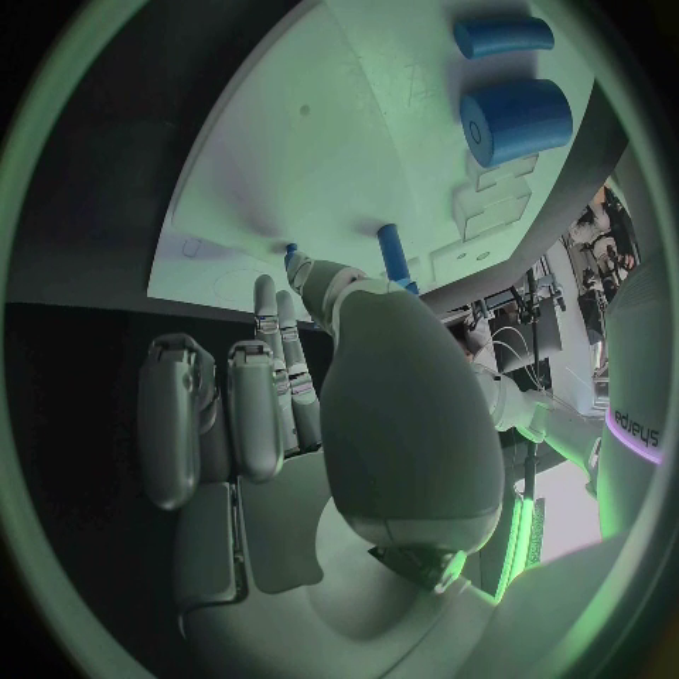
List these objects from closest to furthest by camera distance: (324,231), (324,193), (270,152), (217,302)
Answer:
(270,152) → (324,193) → (324,231) → (217,302)

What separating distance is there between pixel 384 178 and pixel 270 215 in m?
0.075

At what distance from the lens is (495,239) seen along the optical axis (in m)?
0.176

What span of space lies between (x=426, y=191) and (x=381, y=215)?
0.038 metres

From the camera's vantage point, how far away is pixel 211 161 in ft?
0.213

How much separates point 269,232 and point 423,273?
8.35 inches

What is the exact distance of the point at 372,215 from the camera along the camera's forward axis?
13.3 centimetres

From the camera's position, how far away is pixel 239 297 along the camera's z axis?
0.196 m

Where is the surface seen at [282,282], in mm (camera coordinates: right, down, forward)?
(-53, -47, 189)

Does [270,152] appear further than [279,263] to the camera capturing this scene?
No

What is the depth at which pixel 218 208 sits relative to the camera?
9.1 cm

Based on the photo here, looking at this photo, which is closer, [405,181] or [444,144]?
[444,144]

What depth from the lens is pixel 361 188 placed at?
108mm

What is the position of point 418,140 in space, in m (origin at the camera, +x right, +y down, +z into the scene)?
(0.047, -0.089, 0.078)

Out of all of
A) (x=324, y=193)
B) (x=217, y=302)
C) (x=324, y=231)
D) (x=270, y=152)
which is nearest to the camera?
(x=270, y=152)

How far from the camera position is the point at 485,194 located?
3.93 inches

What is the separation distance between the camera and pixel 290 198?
103 millimetres

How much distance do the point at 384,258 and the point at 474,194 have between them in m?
0.086

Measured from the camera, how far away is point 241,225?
109 mm

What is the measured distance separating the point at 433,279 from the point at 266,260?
247 millimetres

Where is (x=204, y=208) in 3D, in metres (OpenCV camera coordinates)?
(-0.075, -0.061, 0.086)

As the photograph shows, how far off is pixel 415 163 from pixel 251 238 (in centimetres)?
11.7

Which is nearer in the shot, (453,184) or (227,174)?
(227,174)
